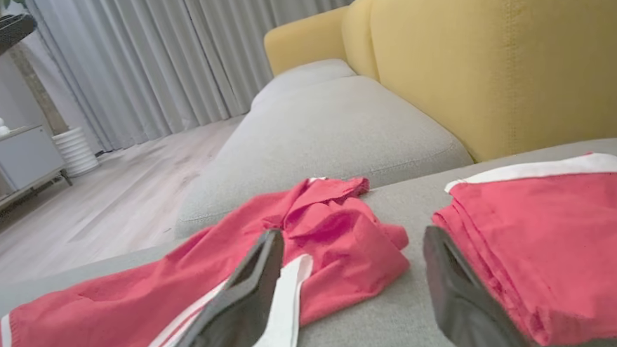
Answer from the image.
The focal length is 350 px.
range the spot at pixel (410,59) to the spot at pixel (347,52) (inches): 61.1
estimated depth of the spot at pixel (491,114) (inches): 21.6
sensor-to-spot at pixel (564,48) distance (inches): 18.1
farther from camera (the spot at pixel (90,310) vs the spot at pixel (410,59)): spot at pixel (410,59)
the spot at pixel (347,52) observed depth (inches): 94.7
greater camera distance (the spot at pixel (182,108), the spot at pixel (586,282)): spot at pixel (182,108)
